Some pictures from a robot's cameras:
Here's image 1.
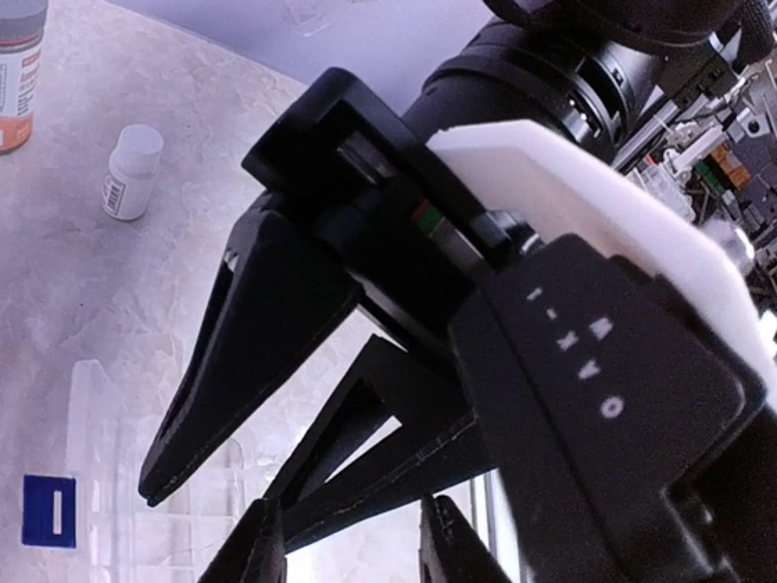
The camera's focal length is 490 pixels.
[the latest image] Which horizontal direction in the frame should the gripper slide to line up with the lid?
left
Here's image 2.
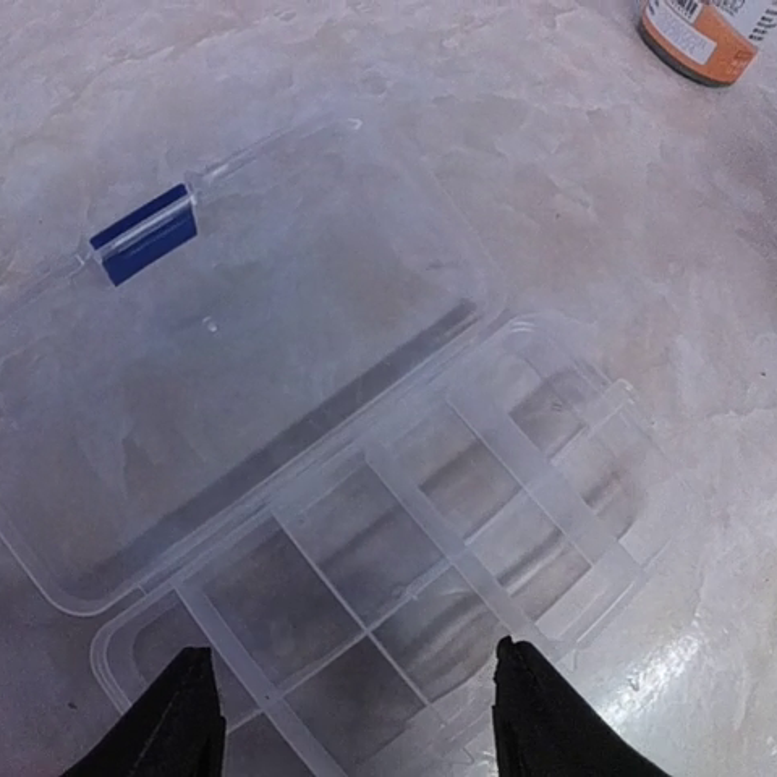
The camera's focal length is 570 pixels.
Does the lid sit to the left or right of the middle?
left
